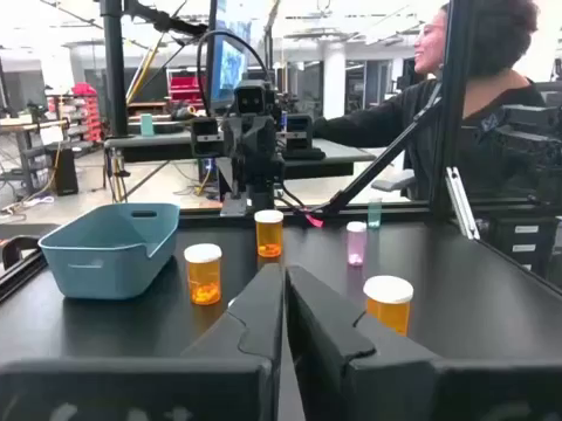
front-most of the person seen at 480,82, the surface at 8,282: surface at 8,282
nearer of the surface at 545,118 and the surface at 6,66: surface at 545,118
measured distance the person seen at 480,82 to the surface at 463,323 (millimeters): 640
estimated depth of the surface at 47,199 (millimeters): 3211
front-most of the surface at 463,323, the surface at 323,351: surface at 323,351
